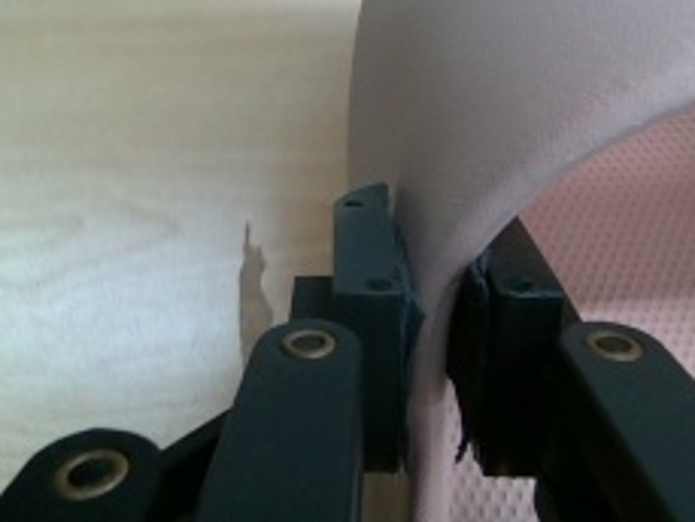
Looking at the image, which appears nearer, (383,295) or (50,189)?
(383,295)

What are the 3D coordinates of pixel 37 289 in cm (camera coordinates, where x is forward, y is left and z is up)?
(17.0, 7.9, -0.7)

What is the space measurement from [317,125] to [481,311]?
0.130 meters

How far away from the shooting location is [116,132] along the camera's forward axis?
185 millimetres

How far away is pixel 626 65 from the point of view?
0.236ft

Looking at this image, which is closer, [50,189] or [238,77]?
[50,189]

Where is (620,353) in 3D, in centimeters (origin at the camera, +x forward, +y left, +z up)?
(7.5, -3.1, -1.1)

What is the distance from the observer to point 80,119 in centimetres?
18.4

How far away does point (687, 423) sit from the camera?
0.062 m

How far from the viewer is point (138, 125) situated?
0.187 m

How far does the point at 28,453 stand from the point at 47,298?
0.038m

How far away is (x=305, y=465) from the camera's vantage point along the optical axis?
0.193ft

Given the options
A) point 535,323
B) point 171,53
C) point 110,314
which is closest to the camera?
point 535,323

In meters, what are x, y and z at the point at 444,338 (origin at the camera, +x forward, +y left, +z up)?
(0.090, -0.013, -0.010)

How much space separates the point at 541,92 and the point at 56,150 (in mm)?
146

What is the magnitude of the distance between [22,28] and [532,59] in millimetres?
163

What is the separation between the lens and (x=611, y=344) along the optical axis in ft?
0.250

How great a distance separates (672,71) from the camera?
7.0cm

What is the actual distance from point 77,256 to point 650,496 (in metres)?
0.155

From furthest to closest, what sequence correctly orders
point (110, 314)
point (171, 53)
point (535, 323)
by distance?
point (171, 53) → point (110, 314) → point (535, 323)

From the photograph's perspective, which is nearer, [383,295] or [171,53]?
[383,295]

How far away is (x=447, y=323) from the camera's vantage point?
0.090 m
